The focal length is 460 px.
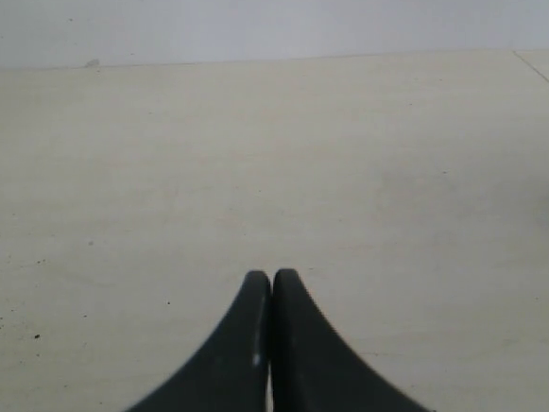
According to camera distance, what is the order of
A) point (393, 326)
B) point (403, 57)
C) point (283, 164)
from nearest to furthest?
point (393, 326) → point (283, 164) → point (403, 57)

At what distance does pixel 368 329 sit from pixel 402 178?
0.174 meters

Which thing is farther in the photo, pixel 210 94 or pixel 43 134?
pixel 210 94

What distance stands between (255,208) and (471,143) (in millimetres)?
241

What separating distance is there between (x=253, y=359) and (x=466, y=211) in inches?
14.30

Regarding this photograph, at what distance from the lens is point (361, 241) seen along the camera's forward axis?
1.228ft

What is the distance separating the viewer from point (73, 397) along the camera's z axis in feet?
0.927

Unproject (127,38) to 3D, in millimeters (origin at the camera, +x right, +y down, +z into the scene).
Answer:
(-202, -230, 632)

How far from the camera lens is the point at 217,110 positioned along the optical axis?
0.553 meters

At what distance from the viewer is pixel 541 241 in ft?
1.215

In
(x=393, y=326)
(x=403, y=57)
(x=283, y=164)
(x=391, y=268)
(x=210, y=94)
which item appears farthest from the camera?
(x=403, y=57)

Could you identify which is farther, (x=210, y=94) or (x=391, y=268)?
(x=210, y=94)

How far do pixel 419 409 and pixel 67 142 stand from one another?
512 mm

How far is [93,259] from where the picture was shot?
0.368m

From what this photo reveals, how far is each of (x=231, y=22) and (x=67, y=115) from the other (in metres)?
0.245

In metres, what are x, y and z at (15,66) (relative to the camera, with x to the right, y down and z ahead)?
(-0.367, -0.198, 0.656)

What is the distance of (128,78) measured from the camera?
626 millimetres

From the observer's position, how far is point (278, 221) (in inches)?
15.58

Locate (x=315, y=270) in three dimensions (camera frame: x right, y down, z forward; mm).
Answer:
(30, 48, 352)

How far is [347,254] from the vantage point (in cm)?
36.4

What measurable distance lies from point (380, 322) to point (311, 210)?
0.400ft

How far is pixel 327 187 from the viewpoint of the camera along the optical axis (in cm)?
42.9
